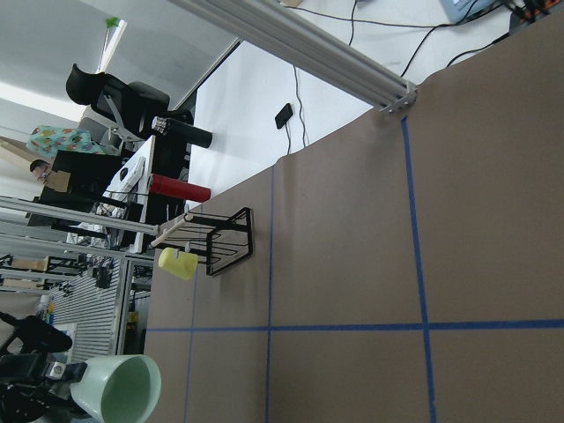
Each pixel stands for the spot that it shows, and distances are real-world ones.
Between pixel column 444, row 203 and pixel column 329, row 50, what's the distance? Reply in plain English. Measured in 3D, the distance from pixel column 444, row 203 to pixel column 329, row 50 is 29.0 centimeters.
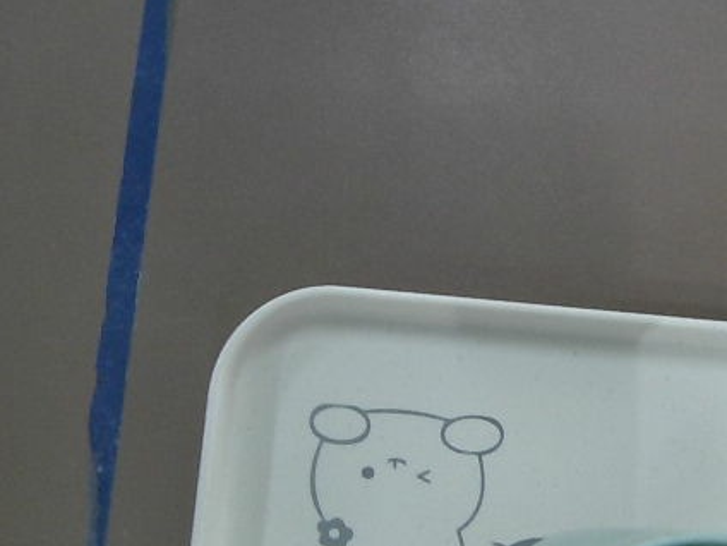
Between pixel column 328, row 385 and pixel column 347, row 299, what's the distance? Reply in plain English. Measured in 3D, the distance from pixel column 328, row 385 to pixel column 347, row 299 is 2.8 centimeters.
